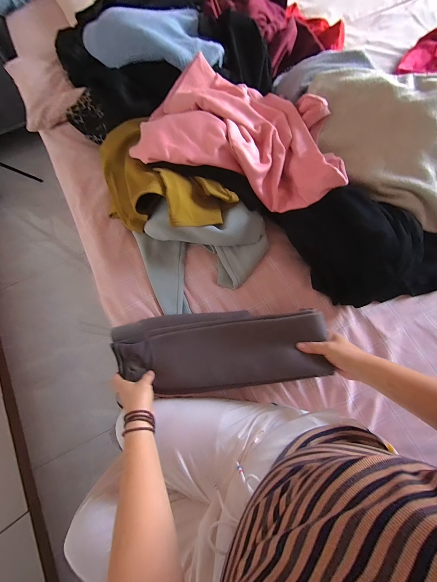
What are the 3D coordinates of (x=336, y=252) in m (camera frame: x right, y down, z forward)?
(0.268, -0.086, 0.532)

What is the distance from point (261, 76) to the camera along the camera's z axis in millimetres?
619

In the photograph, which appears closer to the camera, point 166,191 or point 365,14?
point 166,191

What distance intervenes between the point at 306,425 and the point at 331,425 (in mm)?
41

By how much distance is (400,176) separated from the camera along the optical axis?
50.2 centimetres

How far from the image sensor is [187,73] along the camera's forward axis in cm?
55.2

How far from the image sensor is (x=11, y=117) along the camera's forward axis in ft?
3.951

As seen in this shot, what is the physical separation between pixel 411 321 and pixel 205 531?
607 mm

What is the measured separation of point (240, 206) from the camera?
1.830 ft

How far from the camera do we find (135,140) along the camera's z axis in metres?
0.564

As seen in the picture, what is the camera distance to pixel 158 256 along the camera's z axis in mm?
610

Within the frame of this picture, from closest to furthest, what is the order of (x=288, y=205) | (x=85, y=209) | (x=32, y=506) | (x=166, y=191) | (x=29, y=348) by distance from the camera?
(x=166, y=191), (x=288, y=205), (x=85, y=209), (x=32, y=506), (x=29, y=348)

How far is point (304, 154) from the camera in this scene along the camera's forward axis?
1.754 ft

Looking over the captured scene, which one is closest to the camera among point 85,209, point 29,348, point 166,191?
point 166,191

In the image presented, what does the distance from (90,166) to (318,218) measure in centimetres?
64.0

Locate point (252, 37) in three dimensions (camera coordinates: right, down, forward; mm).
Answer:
(84, -630, 582)

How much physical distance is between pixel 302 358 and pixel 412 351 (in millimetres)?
282

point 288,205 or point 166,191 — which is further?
point 288,205

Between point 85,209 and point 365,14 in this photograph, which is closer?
point 85,209

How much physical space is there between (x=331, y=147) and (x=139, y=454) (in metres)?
0.726

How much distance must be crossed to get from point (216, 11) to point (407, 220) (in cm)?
76.0

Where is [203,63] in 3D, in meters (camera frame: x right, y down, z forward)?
(-0.035, -0.535, 0.552)

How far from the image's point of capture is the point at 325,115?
1.768ft
